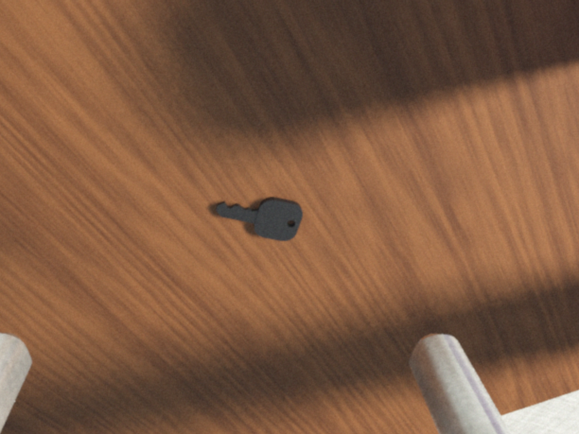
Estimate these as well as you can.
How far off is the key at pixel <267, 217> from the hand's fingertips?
0.104 metres
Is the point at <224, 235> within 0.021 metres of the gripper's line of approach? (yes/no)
no
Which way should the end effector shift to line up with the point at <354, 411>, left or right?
right
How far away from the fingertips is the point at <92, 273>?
0.139 metres
